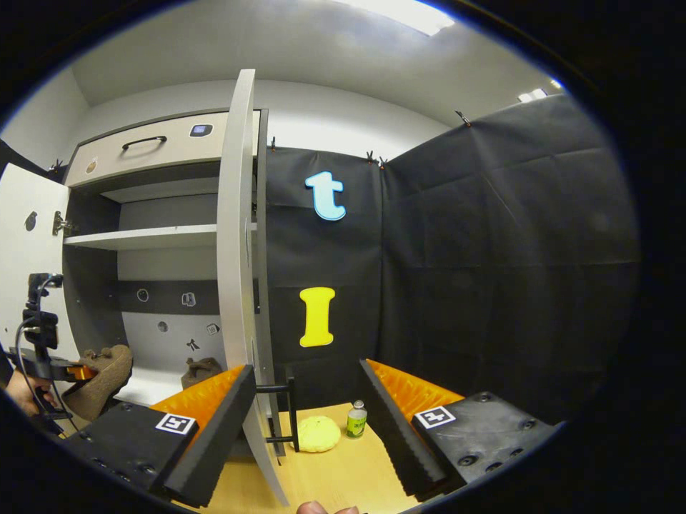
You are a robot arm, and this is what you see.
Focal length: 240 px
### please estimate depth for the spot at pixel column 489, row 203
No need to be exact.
Depth: 68 centimeters.

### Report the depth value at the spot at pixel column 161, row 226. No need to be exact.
Around 53 centimeters.

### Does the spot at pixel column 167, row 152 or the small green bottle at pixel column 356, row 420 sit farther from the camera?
It would be the small green bottle at pixel column 356, row 420.

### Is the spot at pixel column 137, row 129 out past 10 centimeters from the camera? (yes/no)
Yes

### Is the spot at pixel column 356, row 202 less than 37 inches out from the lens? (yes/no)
No

